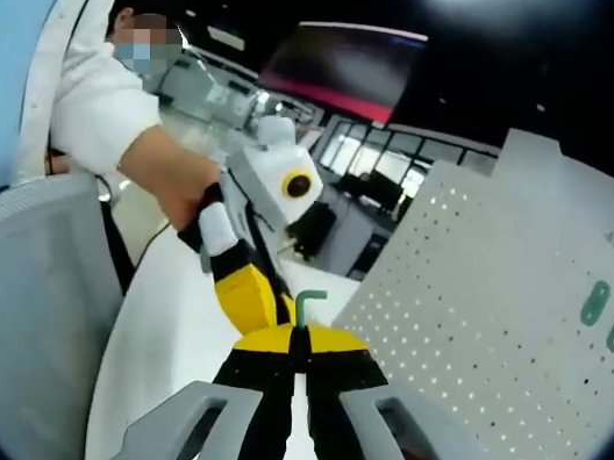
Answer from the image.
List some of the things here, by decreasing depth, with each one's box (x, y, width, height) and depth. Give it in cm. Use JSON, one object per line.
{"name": "ceiling light", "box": [207, 27, 38, 24], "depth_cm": 382.4}
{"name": "black computer monitor", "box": [362, 171, 42, 40], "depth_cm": 282.0}
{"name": "large display screen", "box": [258, 22, 169, 101], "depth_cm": 63.7}

